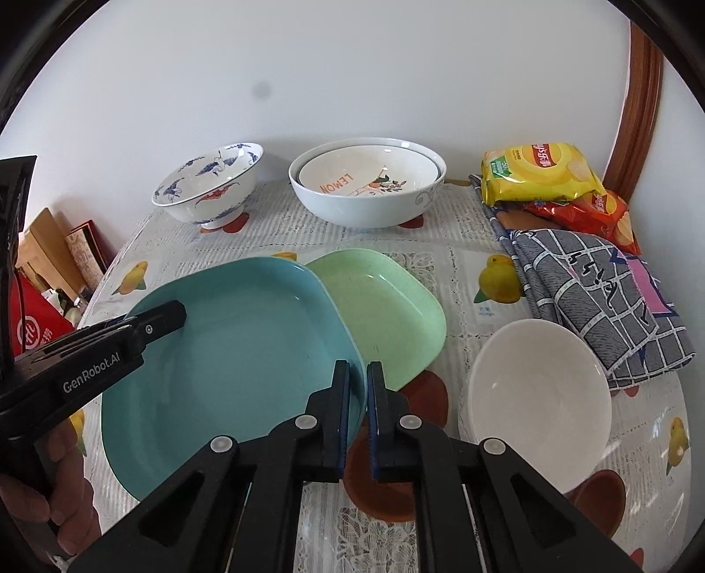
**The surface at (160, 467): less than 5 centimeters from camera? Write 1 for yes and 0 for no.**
0

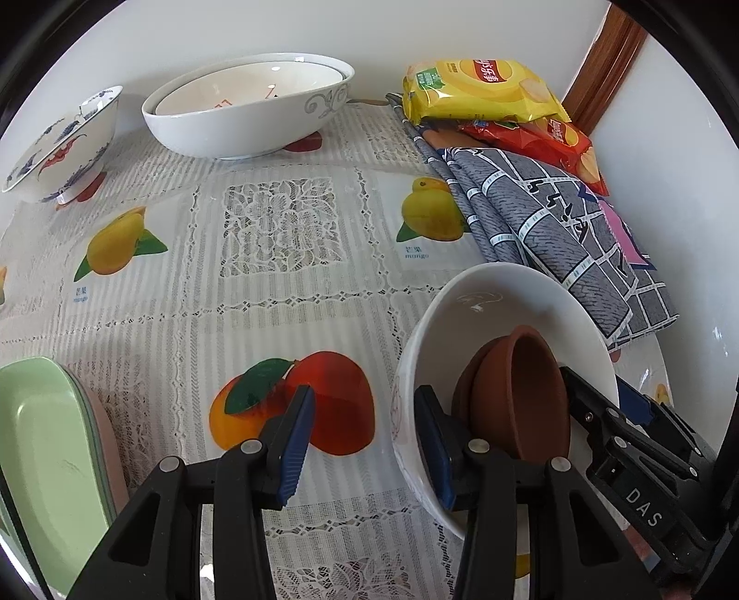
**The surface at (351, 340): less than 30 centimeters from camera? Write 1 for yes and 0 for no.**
1

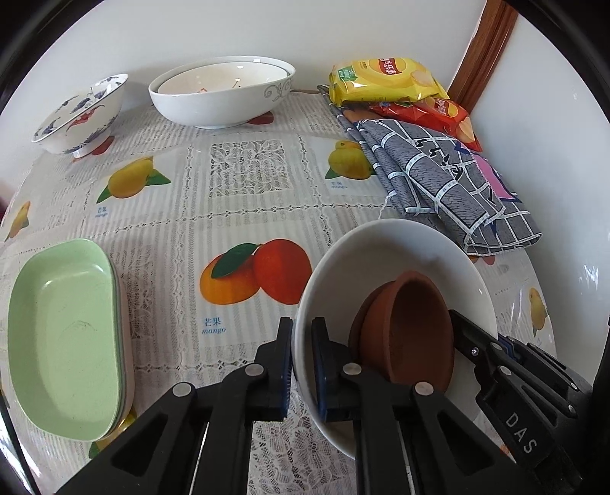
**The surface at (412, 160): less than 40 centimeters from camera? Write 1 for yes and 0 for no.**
1

